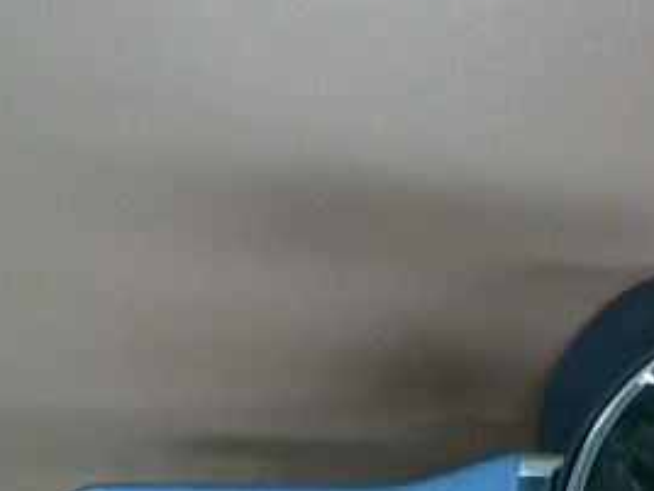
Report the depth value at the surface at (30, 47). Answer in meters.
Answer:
0.41 m
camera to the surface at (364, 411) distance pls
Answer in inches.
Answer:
17 in
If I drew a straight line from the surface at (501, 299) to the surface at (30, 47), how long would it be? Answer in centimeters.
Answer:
23 cm
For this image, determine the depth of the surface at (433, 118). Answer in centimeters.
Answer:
40 cm
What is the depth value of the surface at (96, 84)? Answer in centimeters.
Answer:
41 cm
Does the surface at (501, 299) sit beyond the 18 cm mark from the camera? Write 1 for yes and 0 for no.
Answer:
1
